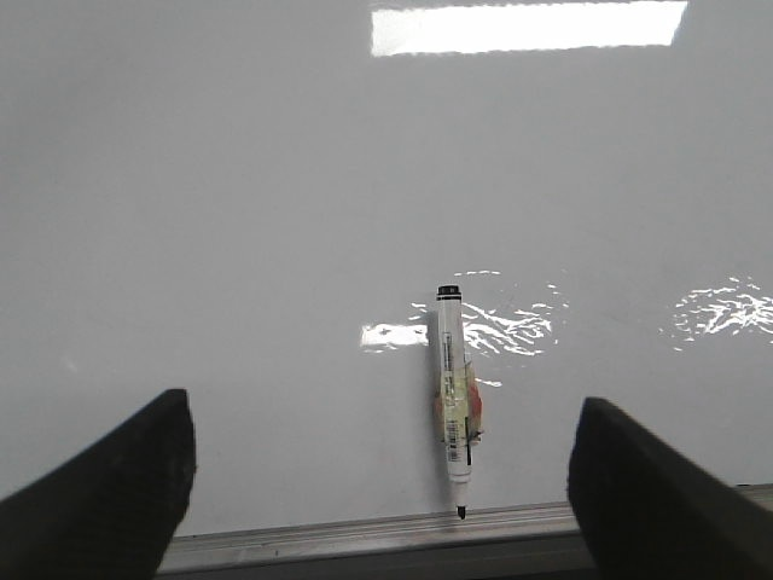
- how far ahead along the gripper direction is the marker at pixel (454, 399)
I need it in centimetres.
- It's 20.8 cm.
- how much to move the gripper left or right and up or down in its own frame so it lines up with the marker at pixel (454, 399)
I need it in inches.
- Move the gripper 1.7 in to the right and 5.0 in down.
